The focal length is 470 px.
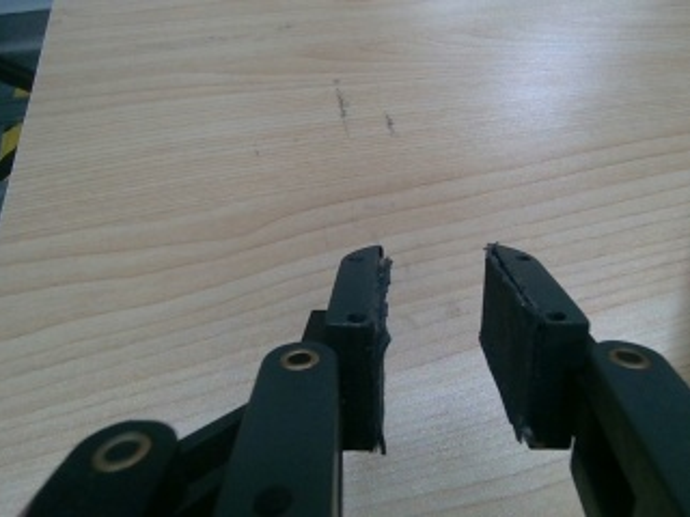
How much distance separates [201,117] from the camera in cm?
23.2

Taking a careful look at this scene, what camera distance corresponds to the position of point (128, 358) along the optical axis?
0.166 metres

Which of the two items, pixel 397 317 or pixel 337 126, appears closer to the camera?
pixel 397 317

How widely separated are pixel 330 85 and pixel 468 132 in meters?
0.076

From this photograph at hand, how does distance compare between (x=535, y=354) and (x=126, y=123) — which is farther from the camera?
(x=126, y=123)

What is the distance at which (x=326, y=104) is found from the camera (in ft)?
0.764

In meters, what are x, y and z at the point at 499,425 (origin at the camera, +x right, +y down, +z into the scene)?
(0.049, 0.053, 0.144)

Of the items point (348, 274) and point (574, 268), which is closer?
point (348, 274)

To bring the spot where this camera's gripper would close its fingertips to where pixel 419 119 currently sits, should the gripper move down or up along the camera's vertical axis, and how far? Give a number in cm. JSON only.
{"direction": "up", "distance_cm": 6.9}

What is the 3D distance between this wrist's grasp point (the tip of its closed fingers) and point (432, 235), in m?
0.078

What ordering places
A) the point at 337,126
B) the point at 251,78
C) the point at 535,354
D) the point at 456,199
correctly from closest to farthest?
the point at 535,354
the point at 456,199
the point at 337,126
the point at 251,78

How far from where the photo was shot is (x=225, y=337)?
168 mm

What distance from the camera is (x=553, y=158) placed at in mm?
205

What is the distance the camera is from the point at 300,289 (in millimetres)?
177

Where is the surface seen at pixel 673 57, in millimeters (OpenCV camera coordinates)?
(181, -111, 241)

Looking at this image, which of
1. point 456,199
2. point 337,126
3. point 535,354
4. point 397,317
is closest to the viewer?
point 535,354

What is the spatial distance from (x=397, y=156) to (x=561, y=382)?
153mm

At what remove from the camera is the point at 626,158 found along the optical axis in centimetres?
20.2

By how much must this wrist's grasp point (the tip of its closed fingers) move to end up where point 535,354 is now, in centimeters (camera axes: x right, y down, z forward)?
(1.1, 1.4, -3.6)

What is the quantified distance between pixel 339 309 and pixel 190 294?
11.2cm

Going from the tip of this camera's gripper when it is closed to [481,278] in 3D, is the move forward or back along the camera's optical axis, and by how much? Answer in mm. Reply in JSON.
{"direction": "forward", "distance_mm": 63}

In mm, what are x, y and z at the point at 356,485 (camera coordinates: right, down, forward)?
(4, 68, 139)

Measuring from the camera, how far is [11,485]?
147mm

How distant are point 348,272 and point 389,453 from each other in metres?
0.075

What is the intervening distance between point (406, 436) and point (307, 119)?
0.152 metres

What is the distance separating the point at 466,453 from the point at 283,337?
2.83 inches

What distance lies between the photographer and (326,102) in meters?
0.234
